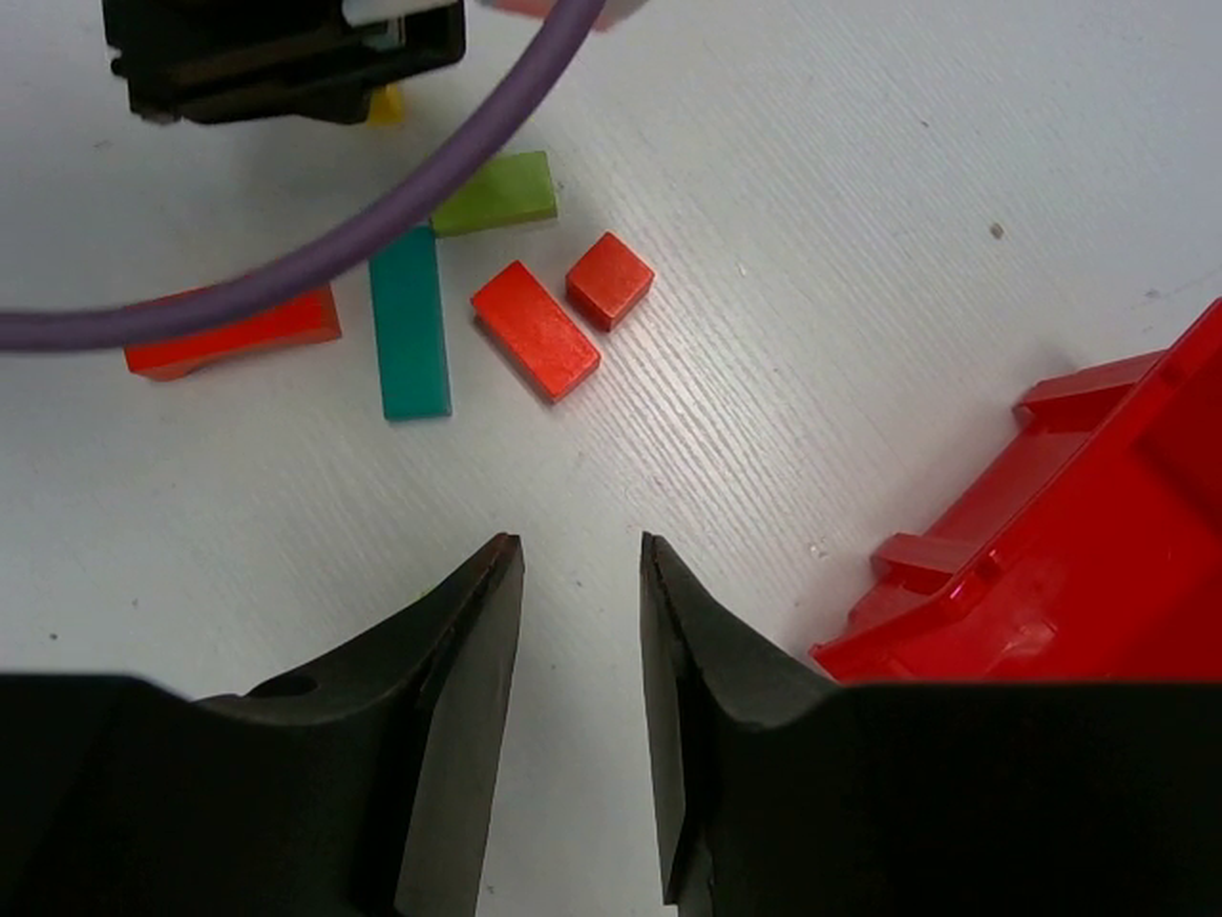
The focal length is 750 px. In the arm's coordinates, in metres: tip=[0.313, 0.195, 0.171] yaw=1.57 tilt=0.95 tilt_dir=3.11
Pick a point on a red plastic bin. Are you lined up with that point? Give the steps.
Red plastic bin: pixel (1075, 562)
Where the gripper would land if lowered vertically: (578, 535)
Gap right in the picture ≈ 0.210 m
Gap up in the picture ≈ -0.011 m
Picture right, in the arm's axes = (cos(yaw), sin(yaw)) = (cos(1.57), sin(1.57)) = (0.001, 1.000)
Picture up, in the arm's axes = (-sin(yaw), cos(yaw)) = (-1.000, 0.001)
Move = gap right × picture right + gap up × picture up = 0.210 × (0.001, 1.000) + (-0.011) × (-1.000, 0.001) = (0.011, 0.210) m
Goal = tip + move = (0.313, 0.195) + (0.011, 0.210) = (0.324, 0.405) m
Length of the move = √(0.011² + 0.210²) = 0.210 m
Lined up (within 0.02 m)? 0.210 ≥ 0.02, so no
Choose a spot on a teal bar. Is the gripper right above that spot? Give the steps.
Teal bar: pixel (409, 329)
Where the gripper would land if lowered vertically: (578, 535)
Gap right in the picture ≈ -0.068 m
Gap up in the picture ≈ 0.081 m
Picture right, in the arm's axes = (cos(yaw), sin(yaw)) = (cos(1.57), sin(1.57)) = (0.001, 1.000)
Picture up, in the arm's axes = (-sin(yaw), cos(yaw)) = (-1.000, 0.001)
Move = gap right × picture right + gap up × picture up = -0.068 × (0.001, 1.000) + 0.081 × (-1.000, 0.001) = (-0.081, -0.068) m
Goal = tip + move = (0.313, 0.195) + (-0.081, -0.068) = (0.232, 0.127) m
Length of the move = √((-0.081)² + (-0.068)²) = 0.106 m
Lined up (within 0.02 m)? 0.106 ≥ 0.02, so no
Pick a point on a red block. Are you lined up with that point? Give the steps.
Red block: pixel (516, 306)
Where the gripper would land if lowered vertically: (578, 535)
Gap right in the picture ≈ -0.025 m
Gap up in the picture ≈ 0.087 m
Picture right, in the arm's axes = (cos(yaw), sin(yaw)) = (cos(1.57), sin(1.57)) = (0.001, 1.000)
Picture up, in the arm's axes = (-sin(yaw), cos(yaw)) = (-1.000, 0.001)
Move = gap right × picture right + gap up × picture up = -0.025 × (0.001, 1.000) + 0.087 × (-1.000, 0.001) = (-0.087, -0.025) m
Goal = tip + move = (0.313, 0.195) + (-0.087, -0.025) = (0.226, 0.170) m
Length of the move = √((-0.087)² + (-0.025)²) = 0.091 m
Lined up (within 0.02 m)? 0.091 ≥ 0.02, so no
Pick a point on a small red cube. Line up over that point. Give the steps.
Small red cube: pixel (608, 281)
Where the gripper would land if lowered vertically: (578, 535)
Gap right in the picture ≈ 0.010 m
Gap up in the picture ≈ 0.097 m
Picture right, in the arm's axes = (cos(yaw), sin(yaw)) = (cos(1.57), sin(1.57)) = (0.001, 1.000)
Picture up, in the arm's axes = (-sin(yaw), cos(yaw)) = (-1.000, 0.001)
Move = gap right × picture right + gap up × picture up = 0.010 × (0.001, 1.000) + 0.097 × (-1.000, 0.001) = (-0.097, 0.010) m
Goal = tip + move = (0.313, 0.195) + (-0.097, 0.010) = (0.216, 0.205) m
Length of the move = √((-0.097)² + 0.010²) = 0.098 m
Lined up already (within 0.02 m)? 0.098 ≥ 0.02, so no
